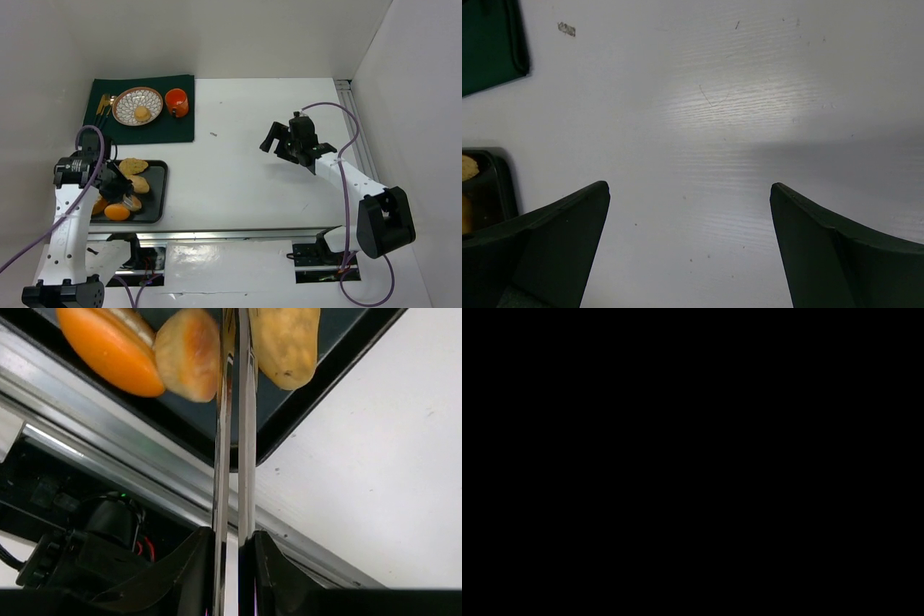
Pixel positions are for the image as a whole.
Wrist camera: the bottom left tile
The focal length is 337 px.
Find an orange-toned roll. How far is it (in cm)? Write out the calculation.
Position in the image: (108, 344)
Opposite edges: (89, 366), (139, 316)
Size in pixels = sqrt((139 - 89)^2 + (366 - 316)^2) = 71 px
Physical size: about 4.9 cm
Distance = focal length * physical size / size in pixels = 337 * 4.9 / 71 = 23.3 cm
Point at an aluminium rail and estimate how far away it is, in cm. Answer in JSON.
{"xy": [126, 459], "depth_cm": 32.6}
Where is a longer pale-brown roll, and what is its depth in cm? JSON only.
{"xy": [286, 331], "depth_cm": 19.9}
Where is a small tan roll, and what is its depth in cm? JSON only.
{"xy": [189, 352], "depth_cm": 21.4}
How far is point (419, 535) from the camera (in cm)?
42.7
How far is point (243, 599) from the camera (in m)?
0.122
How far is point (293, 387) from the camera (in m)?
0.222
